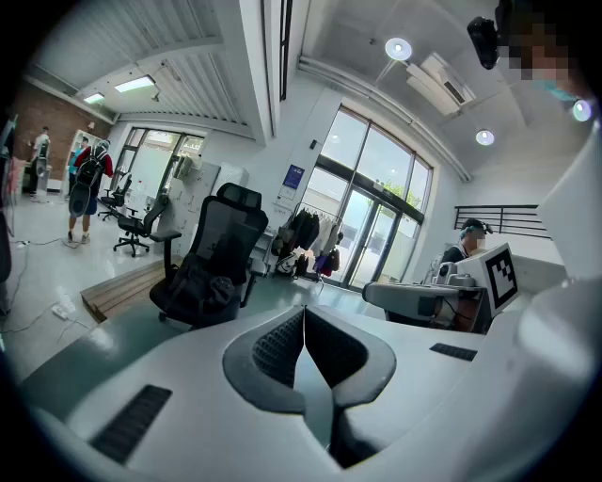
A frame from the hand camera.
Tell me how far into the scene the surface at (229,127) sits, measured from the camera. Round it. Around 2.4 m
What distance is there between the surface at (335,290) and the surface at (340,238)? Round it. Around 1.3 m
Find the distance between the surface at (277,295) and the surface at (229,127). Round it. Around 3.5 m
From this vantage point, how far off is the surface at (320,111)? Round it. Around 2.7 m
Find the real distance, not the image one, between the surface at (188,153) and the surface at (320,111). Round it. Around 3.3 m
